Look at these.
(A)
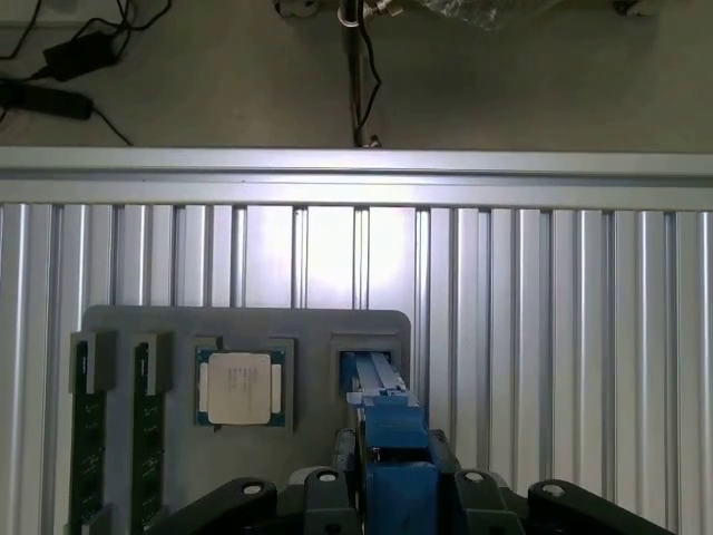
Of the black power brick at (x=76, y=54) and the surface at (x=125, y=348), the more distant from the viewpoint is the black power brick at (x=76, y=54).
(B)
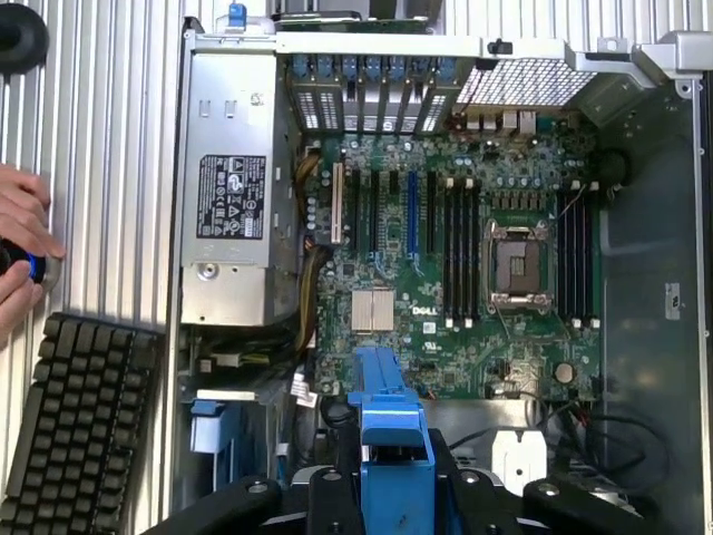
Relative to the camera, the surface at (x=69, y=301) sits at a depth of 49.7 cm.
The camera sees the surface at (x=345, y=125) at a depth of 46.6 cm.
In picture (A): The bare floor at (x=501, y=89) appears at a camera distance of 111.6 cm.
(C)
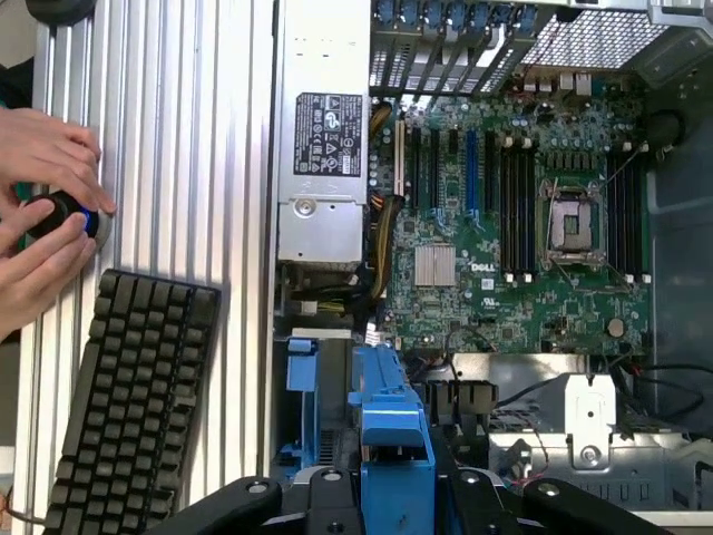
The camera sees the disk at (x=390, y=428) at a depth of 11.2 cm.
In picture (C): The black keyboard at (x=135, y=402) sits 44.7 cm from the camera.
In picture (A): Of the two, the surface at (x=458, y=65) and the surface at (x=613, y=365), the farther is the surface at (x=458, y=65).
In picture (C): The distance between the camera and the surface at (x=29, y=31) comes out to 53.2 cm.
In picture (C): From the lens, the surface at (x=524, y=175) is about 48.9 cm away.
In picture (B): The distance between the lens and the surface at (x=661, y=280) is 38.0 cm.
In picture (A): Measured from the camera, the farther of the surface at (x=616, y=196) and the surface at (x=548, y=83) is the surface at (x=548, y=83).
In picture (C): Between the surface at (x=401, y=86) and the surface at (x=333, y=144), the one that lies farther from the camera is the surface at (x=401, y=86).
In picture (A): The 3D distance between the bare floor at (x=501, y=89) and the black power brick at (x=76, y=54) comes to 110.5 cm.
